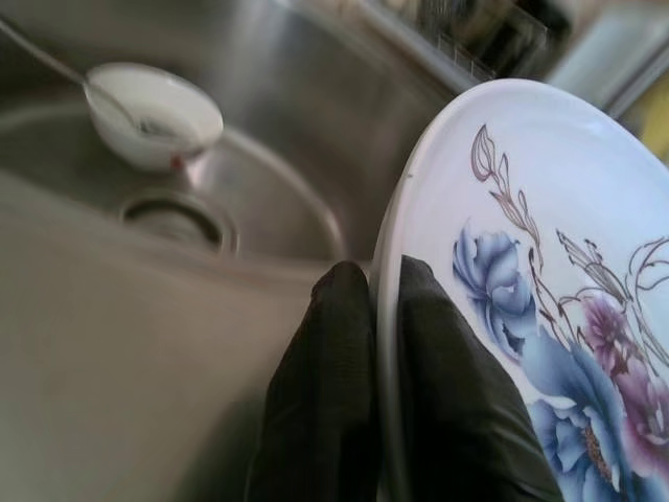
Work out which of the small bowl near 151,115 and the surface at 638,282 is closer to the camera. The surface at 638,282
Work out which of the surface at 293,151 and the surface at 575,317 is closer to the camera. The surface at 575,317
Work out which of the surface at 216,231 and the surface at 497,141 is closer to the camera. The surface at 497,141
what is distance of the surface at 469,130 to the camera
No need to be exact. 129 mm
